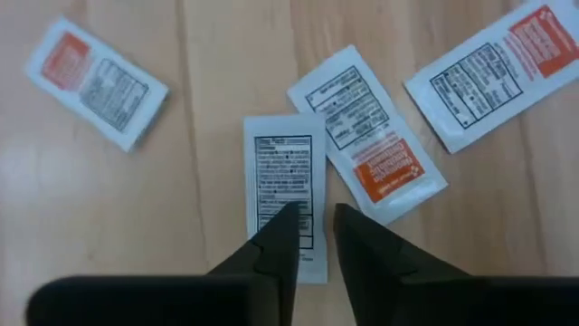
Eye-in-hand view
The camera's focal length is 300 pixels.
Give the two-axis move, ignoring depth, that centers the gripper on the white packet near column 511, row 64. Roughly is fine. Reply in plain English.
Roughly 72 mm right and 51 mm up.
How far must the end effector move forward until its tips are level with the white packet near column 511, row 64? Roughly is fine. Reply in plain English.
Still 20 mm.
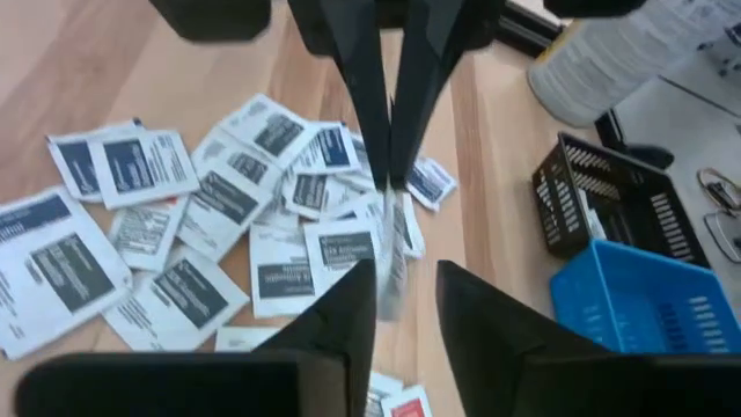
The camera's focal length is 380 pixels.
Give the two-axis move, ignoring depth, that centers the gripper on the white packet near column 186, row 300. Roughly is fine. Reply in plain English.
Roughly 110 mm left and 62 mm down.
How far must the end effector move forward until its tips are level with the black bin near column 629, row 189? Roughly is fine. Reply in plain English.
Still 290 mm.
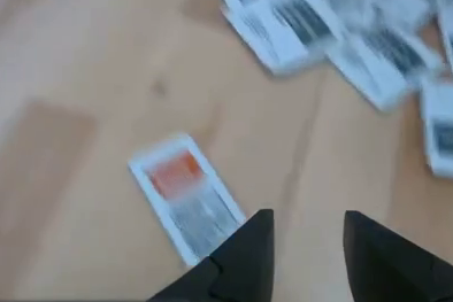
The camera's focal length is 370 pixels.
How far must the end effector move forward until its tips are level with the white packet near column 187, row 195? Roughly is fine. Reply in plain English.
Still 51 mm.
